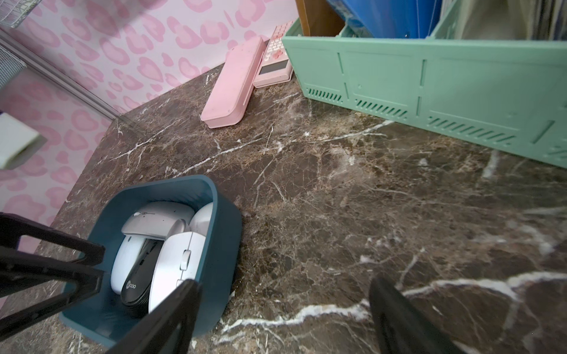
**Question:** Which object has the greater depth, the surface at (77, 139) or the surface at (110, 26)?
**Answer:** The surface at (77, 139)

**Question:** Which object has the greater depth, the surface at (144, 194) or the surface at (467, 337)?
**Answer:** The surface at (144, 194)

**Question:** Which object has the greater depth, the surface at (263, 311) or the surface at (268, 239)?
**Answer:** The surface at (268, 239)

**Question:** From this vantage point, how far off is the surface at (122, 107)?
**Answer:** 72.7cm

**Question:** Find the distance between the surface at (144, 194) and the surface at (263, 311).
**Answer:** 24.5cm

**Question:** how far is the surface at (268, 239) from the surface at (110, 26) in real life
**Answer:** 66.0cm

